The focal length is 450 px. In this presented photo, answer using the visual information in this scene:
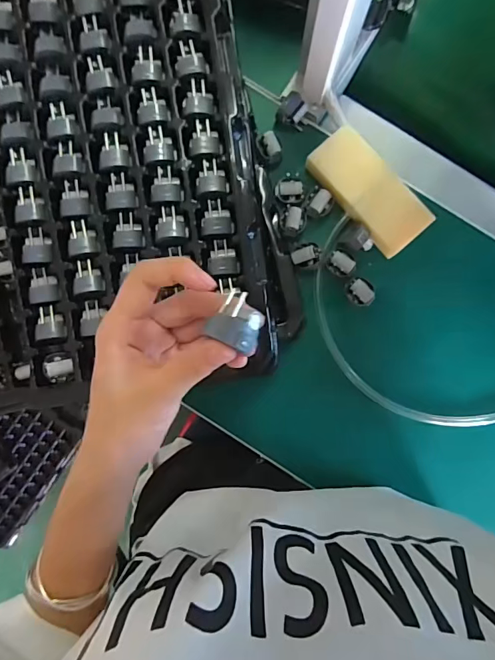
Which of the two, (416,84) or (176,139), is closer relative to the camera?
(176,139)

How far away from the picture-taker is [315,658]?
214 millimetres

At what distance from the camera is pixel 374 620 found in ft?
0.75

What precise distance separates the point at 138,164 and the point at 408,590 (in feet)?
1.14

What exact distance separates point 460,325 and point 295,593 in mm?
284

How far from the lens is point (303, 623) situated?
0.23m

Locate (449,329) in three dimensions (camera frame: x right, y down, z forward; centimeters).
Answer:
(19.0, 0.0, 42.2)

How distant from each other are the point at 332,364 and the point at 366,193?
6.30 inches

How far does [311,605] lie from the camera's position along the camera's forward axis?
24.3 centimetres

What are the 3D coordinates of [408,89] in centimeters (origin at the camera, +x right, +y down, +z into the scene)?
(19.4, -29.1, 54.4)

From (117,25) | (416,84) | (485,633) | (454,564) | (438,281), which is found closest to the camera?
(485,633)

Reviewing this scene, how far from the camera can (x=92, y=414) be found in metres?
0.25

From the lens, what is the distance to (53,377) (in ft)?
1.21

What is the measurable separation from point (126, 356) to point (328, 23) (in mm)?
280

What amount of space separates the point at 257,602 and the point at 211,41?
39.1 cm

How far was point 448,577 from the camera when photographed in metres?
0.28

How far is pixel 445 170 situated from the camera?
465mm

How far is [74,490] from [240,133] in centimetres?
29.4

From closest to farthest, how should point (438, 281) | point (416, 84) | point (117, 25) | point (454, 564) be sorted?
point (454, 564)
point (117, 25)
point (438, 281)
point (416, 84)

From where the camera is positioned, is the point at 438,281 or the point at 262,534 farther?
the point at 438,281

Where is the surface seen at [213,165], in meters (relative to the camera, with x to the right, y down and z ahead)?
(-0.027, -0.134, 0.366)

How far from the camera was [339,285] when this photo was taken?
0.43m

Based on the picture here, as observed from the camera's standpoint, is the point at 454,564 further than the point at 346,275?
No
